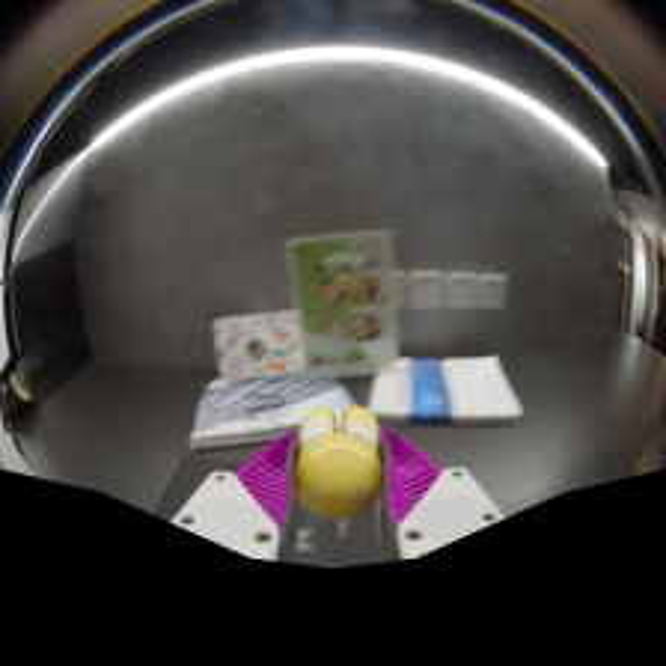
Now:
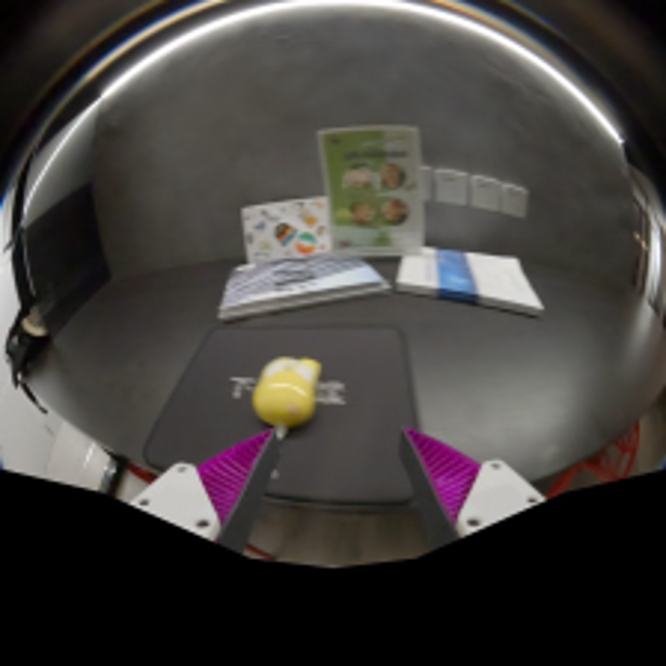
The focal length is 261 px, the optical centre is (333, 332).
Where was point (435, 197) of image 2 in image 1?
[409, 304]
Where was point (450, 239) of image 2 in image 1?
[425, 346]
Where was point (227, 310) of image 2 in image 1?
[197, 440]
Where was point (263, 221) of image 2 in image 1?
[235, 336]
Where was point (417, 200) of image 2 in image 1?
[390, 311]
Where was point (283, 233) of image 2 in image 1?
[256, 348]
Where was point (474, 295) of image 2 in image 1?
[448, 417]
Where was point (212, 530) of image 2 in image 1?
on the gripper
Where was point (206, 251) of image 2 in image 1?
[181, 356]
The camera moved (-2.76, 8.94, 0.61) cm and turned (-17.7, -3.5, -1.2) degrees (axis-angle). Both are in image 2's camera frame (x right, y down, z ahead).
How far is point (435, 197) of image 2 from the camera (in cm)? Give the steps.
Same point in image 1: (409, 304)
Lens distortion: too large to triangulate
Depth by eye ≈ 55.4 cm
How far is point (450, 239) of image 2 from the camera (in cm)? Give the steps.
Same point in image 1: (425, 346)
Lens distortion: too large to triangulate
Depth by eye ≈ 61.7 cm
